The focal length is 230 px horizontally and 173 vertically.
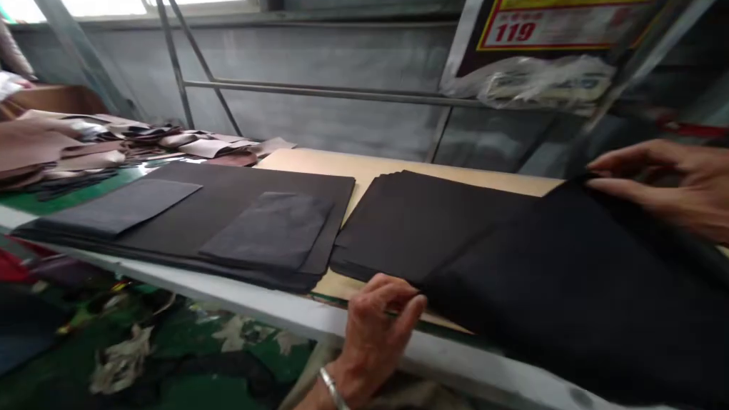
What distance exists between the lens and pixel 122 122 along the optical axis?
0.842 m

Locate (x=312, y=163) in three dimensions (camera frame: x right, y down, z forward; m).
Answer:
(-0.172, -0.183, 0.723)

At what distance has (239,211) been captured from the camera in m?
0.462

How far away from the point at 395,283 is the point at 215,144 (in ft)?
2.911

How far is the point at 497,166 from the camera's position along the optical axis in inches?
63.18

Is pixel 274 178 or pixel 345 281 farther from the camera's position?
pixel 274 178

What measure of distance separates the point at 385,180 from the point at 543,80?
535 millimetres

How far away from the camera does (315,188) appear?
1.928 feet

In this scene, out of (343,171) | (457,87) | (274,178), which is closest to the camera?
(274,178)

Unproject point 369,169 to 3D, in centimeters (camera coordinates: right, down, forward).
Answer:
(1.4, -14.8, 71.9)

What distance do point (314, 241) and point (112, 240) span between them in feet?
1.205

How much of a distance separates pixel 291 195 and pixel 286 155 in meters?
0.320

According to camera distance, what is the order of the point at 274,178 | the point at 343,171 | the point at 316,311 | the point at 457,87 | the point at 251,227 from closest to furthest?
the point at 316,311, the point at 251,227, the point at 274,178, the point at 343,171, the point at 457,87

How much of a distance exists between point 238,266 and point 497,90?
900 millimetres

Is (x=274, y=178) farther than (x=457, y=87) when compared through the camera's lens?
No

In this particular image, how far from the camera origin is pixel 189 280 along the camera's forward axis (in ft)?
1.105

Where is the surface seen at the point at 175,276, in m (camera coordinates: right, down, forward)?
(-0.298, 0.151, 0.339)

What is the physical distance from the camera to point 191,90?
1647 millimetres

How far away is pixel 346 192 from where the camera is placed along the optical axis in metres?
0.589

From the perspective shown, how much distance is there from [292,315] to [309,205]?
28.2 cm

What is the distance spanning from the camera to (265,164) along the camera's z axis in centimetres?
70.6

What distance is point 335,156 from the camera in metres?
0.796
